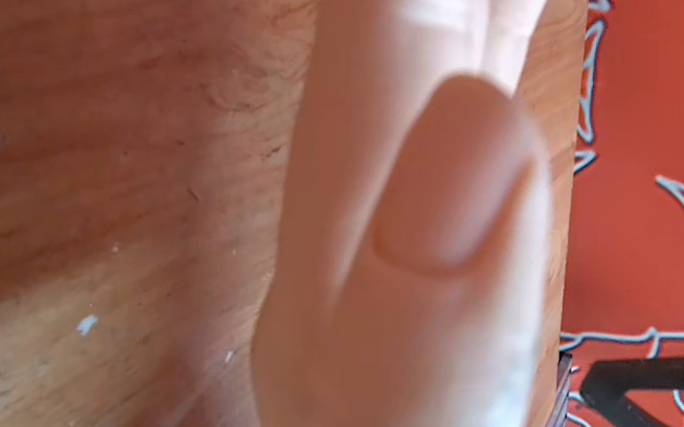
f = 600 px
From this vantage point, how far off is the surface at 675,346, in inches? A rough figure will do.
Its depth is about 23 in.
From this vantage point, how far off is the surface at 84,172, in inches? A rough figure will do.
The surface at 84,172 sits about 5 in away.
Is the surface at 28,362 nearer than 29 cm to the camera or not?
Yes
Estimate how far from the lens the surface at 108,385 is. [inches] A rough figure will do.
It's 5 in away.
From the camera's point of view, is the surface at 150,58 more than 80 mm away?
Yes
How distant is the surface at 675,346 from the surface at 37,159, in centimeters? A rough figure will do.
64 cm
